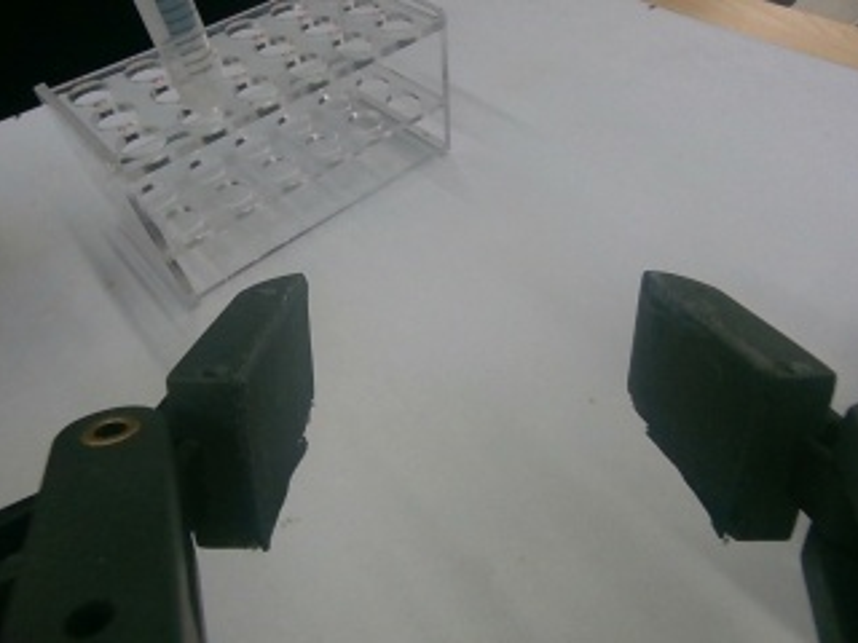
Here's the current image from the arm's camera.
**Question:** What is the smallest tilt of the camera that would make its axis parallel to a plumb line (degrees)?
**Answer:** 39

